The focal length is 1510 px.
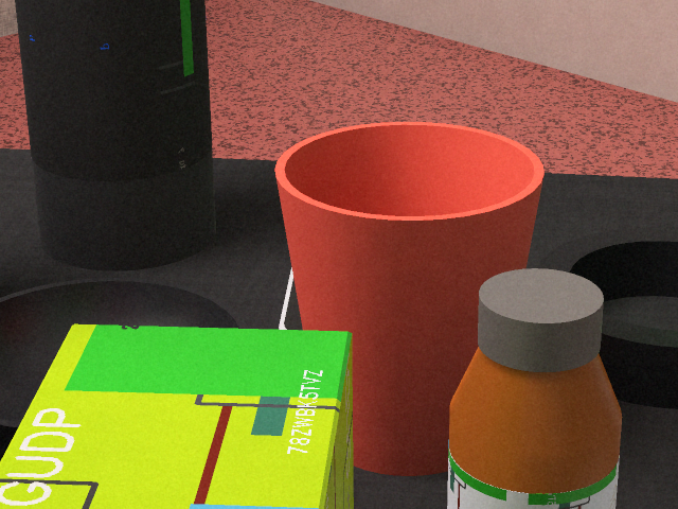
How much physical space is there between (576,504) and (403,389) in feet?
0.356

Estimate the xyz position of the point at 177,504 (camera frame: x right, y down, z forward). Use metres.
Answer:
(-0.028, 0.043, 0.261)

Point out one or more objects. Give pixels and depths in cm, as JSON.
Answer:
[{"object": "cup", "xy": [405, 265], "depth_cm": 44.1}, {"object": "bottle", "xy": [535, 400], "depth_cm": 35.8}]

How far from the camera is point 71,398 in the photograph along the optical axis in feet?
0.967

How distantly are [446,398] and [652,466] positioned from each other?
0.243 ft

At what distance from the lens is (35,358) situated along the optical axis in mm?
536

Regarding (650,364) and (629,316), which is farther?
(629,316)

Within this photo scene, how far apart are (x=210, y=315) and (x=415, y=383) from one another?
99mm

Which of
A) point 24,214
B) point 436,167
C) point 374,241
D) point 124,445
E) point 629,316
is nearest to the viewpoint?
point 124,445

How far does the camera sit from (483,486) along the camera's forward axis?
36.8 centimetres

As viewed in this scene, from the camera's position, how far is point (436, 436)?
47.7 cm

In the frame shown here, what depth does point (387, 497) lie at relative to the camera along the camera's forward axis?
473 mm

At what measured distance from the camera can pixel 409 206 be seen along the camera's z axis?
0.514 meters

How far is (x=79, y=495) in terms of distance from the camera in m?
0.264

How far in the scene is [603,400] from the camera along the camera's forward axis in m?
0.365

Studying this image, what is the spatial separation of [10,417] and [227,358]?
224 mm

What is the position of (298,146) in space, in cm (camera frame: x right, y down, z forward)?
(-1.3, -3.5, 48.8)

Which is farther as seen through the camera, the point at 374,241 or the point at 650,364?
the point at 650,364
